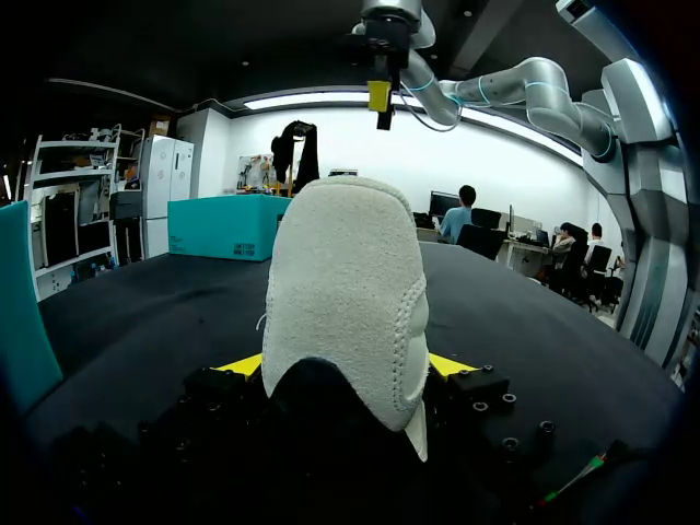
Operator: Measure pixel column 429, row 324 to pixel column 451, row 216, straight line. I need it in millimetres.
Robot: 2265
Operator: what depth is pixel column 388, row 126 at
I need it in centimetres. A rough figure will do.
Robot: 31
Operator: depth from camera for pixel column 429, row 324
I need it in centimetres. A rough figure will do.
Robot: 24
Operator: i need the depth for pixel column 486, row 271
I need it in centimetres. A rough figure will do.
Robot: 51
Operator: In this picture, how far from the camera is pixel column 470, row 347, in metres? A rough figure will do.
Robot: 0.19
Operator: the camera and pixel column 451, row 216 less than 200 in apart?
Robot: Yep.
